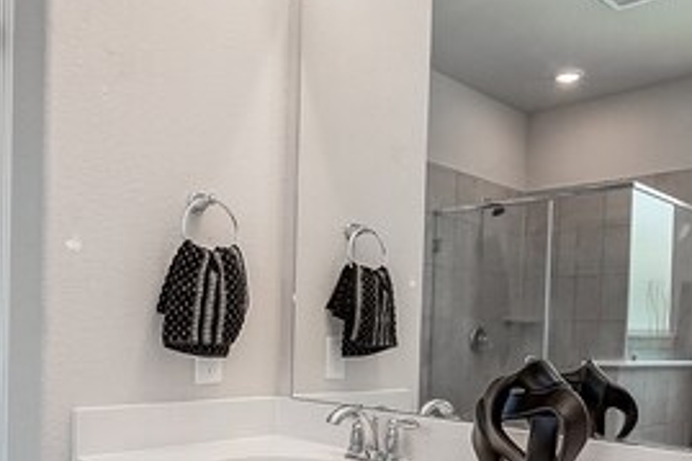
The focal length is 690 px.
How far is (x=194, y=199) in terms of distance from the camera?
1.62 metres

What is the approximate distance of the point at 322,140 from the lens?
1.84 metres

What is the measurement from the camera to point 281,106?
1.89 metres

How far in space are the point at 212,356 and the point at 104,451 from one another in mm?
320

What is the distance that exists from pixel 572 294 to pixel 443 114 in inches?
20.4

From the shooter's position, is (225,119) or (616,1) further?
(225,119)

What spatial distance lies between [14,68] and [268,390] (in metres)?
0.95

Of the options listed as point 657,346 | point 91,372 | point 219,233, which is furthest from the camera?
point 219,233

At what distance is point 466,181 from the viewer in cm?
154

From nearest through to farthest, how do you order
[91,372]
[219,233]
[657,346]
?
1. [657,346]
2. [91,372]
3. [219,233]

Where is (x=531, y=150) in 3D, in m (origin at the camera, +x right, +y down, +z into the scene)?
(0.36, -0.14, 1.42)

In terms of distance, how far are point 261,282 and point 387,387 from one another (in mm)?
441

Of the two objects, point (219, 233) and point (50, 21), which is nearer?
point (50, 21)

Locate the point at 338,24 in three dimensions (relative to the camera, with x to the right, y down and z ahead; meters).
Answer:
(-0.03, -0.50, 1.86)

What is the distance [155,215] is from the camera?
1553 mm

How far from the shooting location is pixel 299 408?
5.64 feet

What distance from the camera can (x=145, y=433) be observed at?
1461 mm

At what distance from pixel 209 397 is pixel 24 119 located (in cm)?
73

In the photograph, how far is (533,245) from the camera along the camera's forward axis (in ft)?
4.56

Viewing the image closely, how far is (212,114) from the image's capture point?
67.2 inches

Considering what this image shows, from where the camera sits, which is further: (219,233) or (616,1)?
(219,233)

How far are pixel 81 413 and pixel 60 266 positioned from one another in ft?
1.00

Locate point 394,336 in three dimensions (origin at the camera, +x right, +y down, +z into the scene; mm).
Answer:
(112, 259, 1636)
